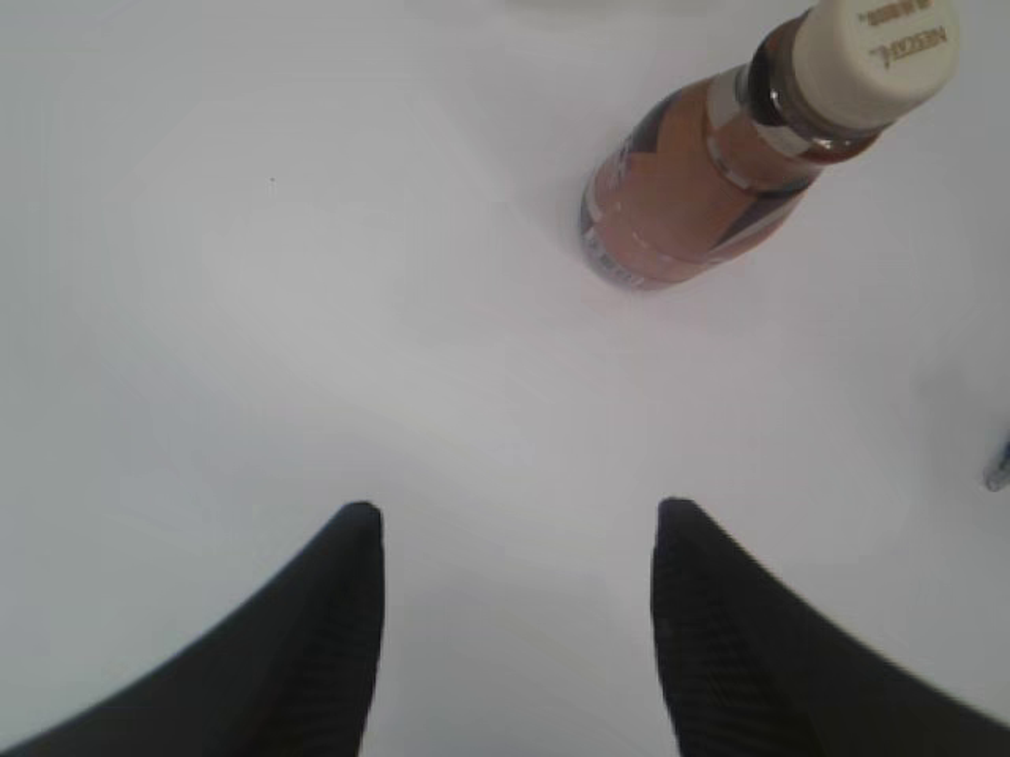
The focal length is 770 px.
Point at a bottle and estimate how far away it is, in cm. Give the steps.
Pixel: (717, 166)
Endpoints: (731, 72), (808, 187)
Size in the image = sqrt((808 - 731)^2 + (187 - 72)^2) = 138 px
Real size ≈ 3.7 cm
Distance from the camera = focal length * real size / size in the image = 770 * 3.7 / 138 = 20.6 cm
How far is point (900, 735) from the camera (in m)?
0.063
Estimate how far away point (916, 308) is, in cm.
34.1
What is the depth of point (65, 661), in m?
0.266
